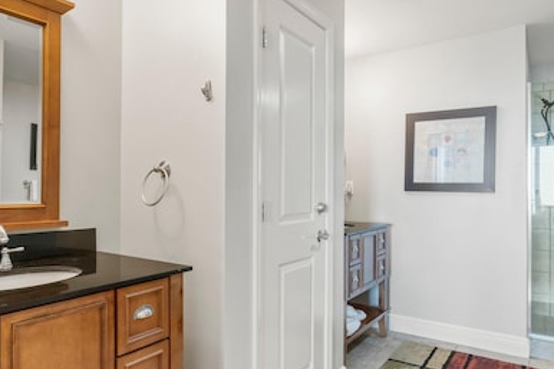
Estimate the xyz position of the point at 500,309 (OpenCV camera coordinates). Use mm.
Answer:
(1606, 911, 3184)

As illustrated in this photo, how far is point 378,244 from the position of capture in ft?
10.8

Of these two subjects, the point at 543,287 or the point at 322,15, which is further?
the point at 543,287

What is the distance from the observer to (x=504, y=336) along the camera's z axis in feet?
10.3

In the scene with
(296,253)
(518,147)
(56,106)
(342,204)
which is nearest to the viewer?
(56,106)

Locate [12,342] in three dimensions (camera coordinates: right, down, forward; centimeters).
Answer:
(-63, 38, 93)

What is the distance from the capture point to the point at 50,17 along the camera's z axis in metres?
1.63

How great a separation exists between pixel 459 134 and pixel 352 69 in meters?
1.09

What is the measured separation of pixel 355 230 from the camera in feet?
9.60

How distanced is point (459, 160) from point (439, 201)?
1.15ft

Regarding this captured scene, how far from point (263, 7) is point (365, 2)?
45.9 inches

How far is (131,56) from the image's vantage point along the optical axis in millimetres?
1883

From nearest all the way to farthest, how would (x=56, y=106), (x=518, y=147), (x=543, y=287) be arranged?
(x=56, y=106) → (x=518, y=147) → (x=543, y=287)

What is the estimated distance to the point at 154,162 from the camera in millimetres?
1780

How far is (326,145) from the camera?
2286 millimetres

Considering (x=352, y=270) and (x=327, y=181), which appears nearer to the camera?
(x=327, y=181)

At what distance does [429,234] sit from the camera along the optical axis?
3453mm

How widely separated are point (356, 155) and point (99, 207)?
98.1 inches

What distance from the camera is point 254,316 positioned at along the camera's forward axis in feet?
5.60

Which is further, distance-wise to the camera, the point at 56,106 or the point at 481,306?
the point at 481,306

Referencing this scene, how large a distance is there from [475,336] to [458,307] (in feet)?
0.74

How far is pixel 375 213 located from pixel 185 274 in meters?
2.36

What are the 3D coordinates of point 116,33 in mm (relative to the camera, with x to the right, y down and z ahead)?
(-748, -700, 1902)
